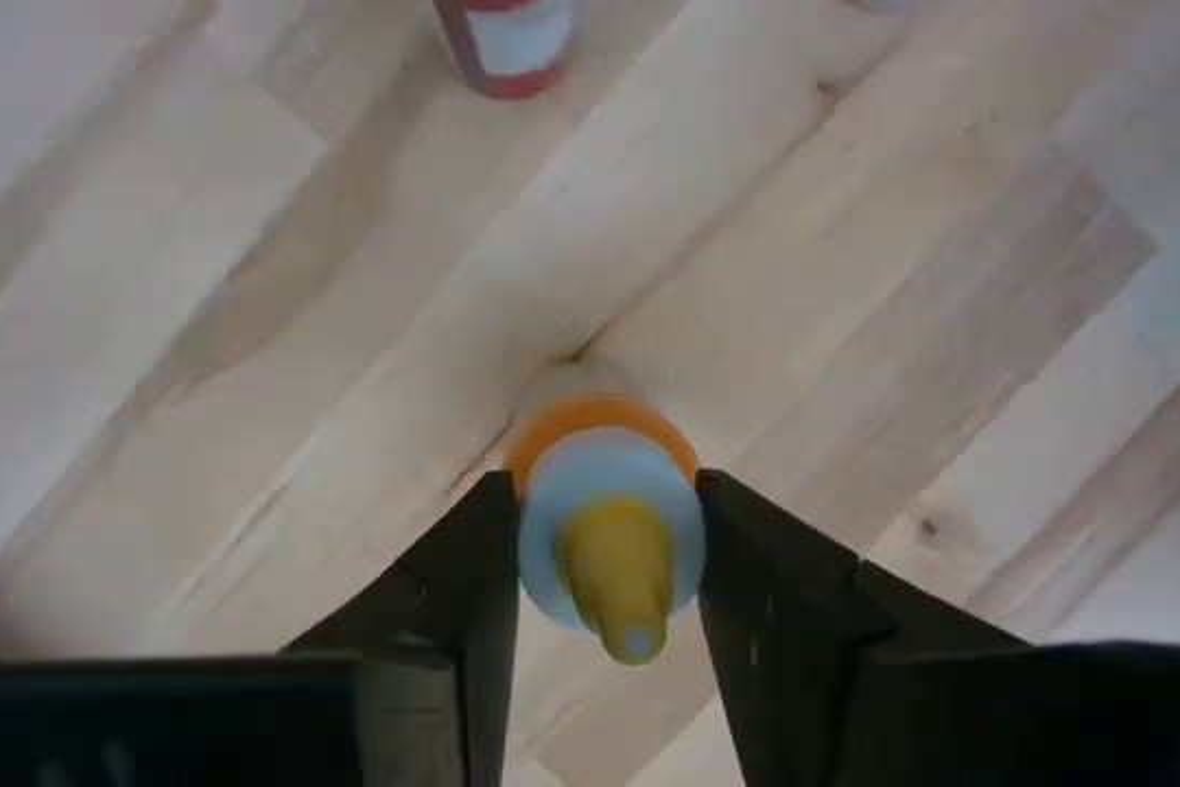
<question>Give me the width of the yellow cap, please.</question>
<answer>Approximately 0.6 inches</answer>
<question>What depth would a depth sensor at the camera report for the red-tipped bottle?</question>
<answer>Approximately 5.4 inches</answer>
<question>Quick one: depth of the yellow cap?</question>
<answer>Approximately 3.5 inches</answer>
